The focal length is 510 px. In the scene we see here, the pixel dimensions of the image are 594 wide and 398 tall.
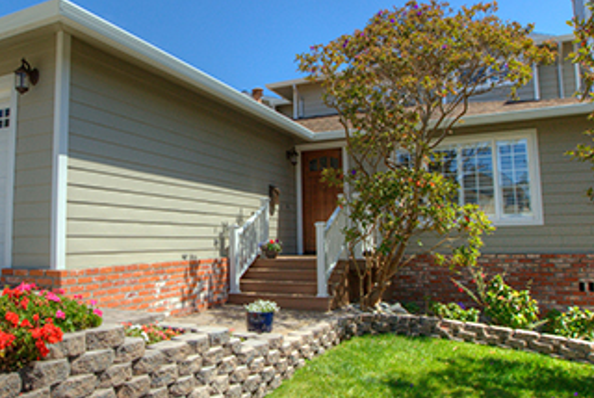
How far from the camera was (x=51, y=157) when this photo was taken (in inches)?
198

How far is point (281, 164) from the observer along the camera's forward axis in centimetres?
1048

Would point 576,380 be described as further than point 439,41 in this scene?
No

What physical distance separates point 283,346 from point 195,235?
2833 millimetres

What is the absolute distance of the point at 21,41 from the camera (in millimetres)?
5319

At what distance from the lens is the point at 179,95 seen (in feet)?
23.4

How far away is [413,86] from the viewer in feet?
24.8

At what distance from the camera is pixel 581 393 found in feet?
17.3

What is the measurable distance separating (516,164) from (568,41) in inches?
196

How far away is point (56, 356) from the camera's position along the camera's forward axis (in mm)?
2573

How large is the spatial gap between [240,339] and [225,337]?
0.49 m

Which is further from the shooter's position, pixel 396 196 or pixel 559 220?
pixel 559 220

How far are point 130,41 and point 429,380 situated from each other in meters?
4.73

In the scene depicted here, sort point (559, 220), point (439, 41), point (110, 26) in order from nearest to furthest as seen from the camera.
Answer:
point (110, 26), point (439, 41), point (559, 220)

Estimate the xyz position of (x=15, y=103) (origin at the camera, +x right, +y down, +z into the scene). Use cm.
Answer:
(-317, -108, 534)

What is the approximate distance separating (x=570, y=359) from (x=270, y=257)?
4.54 metres

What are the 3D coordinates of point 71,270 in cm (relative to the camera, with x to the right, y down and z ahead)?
(-237, 74, 506)

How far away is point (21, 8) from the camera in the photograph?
4.70m

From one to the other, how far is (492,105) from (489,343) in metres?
5.16

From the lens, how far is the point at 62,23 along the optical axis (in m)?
4.91

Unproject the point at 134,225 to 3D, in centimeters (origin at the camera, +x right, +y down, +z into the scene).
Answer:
(-204, 33, 612)

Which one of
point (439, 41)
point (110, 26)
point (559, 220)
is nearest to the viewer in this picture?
point (110, 26)

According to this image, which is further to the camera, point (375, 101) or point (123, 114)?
point (375, 101)
